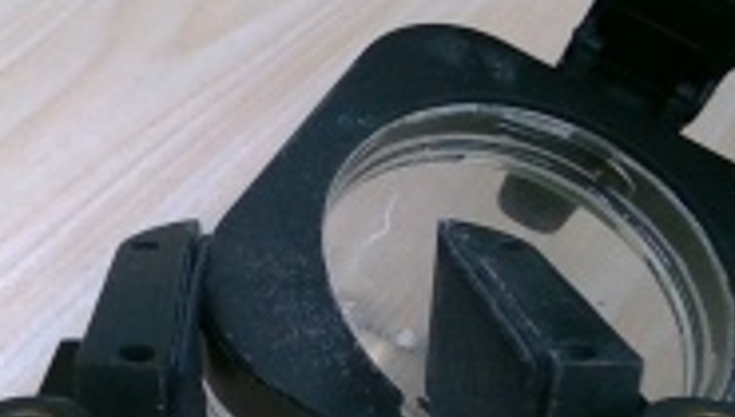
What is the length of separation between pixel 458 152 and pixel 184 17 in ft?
0.47

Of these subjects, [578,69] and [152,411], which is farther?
[578,69]

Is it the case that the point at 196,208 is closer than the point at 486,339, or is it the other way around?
the point at 486,339

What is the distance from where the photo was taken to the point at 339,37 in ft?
0.85

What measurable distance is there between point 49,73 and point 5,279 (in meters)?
0.07

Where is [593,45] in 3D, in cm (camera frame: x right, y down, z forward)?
(3.4, -2.5, 14.2)

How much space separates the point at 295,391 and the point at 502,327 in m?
0.02

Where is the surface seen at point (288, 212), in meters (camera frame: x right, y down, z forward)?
(-0.009, 0.001, 0.099)

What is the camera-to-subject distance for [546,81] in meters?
0.13

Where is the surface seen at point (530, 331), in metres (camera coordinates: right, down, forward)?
(0.015, 0.012, 0.083)

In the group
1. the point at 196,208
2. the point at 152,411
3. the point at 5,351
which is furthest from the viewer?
the point at 196,208

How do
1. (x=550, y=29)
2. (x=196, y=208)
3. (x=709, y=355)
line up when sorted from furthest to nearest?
1. (x=550, y=29)
2. (x=196, y=208)
3. (x=709, y=355)

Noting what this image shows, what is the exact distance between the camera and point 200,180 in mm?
216

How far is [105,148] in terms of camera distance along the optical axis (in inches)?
8.48

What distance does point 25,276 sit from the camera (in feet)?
0.62

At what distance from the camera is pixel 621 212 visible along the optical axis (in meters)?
0.13

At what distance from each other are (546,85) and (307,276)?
0.06 metres

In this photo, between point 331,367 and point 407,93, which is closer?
point 331,367

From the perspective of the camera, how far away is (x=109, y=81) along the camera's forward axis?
0.23 meters

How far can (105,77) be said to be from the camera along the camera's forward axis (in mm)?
230

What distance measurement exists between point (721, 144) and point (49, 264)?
0.20 metres

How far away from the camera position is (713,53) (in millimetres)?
138
